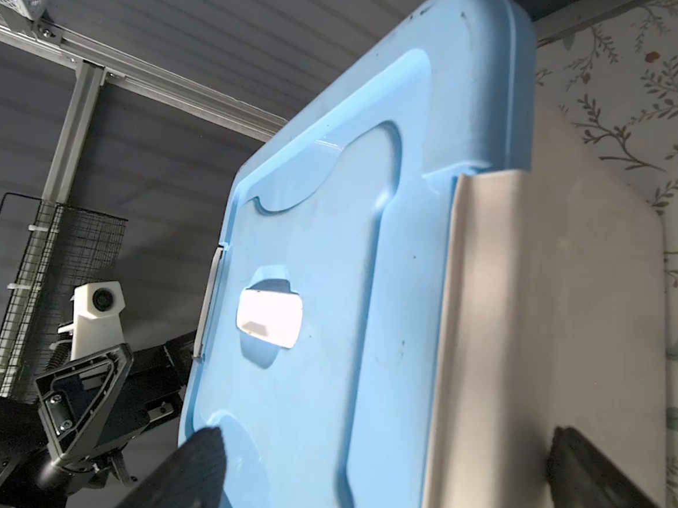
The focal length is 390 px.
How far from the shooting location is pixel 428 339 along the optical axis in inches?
4.23

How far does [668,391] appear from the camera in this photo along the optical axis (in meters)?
0.19

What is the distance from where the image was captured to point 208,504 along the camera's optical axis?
0.304 feet

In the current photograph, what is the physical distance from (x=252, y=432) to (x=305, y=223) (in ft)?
0.34

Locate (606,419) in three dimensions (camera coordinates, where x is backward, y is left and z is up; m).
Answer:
(-0.138, -0.100, -0.058)

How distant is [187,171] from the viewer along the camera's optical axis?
80.0 centimetres

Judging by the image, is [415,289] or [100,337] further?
[100,337]

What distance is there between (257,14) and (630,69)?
410 millimetres

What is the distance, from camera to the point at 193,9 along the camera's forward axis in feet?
1.65

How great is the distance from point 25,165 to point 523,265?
82.3cm

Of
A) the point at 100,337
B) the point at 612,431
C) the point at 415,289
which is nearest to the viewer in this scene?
the point at 415,289

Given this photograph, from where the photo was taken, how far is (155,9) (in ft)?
1.73

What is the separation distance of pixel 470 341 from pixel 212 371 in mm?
245

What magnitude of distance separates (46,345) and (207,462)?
2.552 ft

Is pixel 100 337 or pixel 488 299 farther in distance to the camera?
pixel 100 337

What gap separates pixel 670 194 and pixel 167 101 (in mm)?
801

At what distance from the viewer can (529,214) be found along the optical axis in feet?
0.30

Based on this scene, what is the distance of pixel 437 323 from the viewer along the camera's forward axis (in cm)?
10.4

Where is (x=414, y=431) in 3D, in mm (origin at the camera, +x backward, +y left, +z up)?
(-108, -21, -45)

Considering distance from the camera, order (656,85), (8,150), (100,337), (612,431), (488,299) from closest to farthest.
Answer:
(488,299) < (612,431) < (656,85) < (100,337) < (8,150)

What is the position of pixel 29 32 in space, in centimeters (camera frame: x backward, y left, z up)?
(-65.2, 47.4, 32.5)

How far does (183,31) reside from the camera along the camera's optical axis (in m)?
0.57

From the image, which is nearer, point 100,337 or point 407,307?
point 407,307
